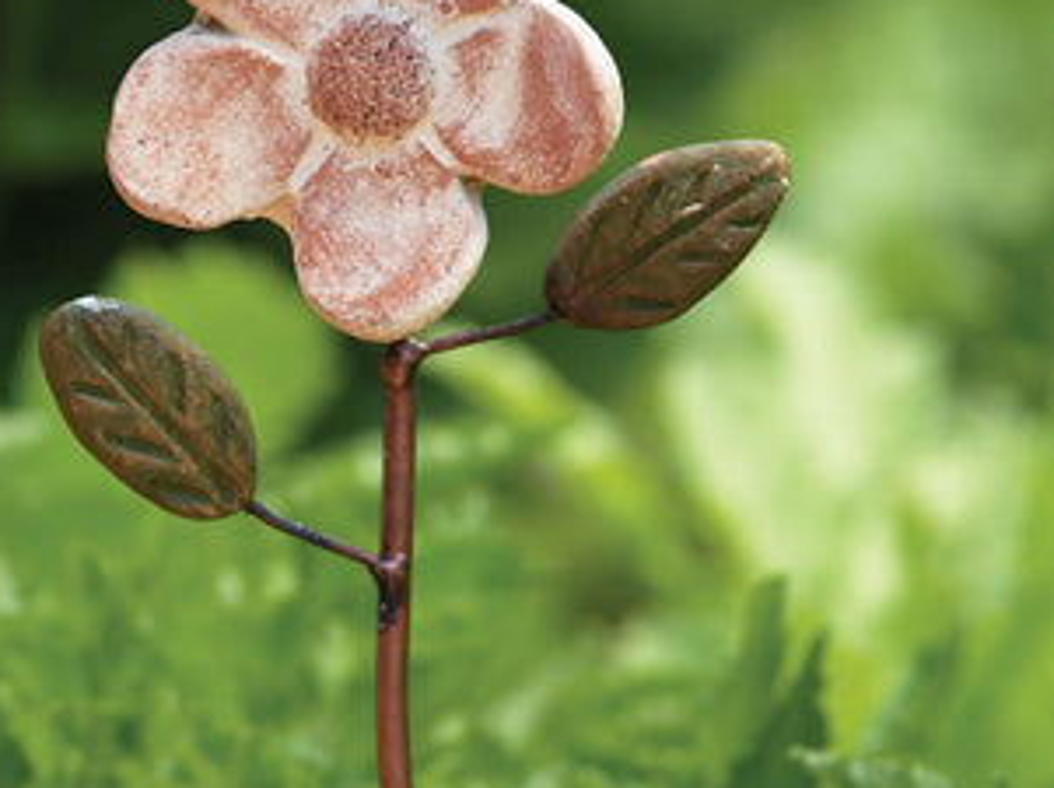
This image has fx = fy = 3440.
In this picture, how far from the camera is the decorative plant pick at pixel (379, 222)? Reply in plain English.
I'd estimate 16.1 inches.
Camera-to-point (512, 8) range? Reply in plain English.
Looks like 16.3 inches.
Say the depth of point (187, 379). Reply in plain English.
Roughly 16.0 inches from the viewpoint.
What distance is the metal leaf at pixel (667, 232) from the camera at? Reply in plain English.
Maybe 16.0 inches.
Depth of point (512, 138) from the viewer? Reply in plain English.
I'd estimate 16.2 inches.
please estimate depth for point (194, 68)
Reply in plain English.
It's roughly 16.3 inches from the lens.
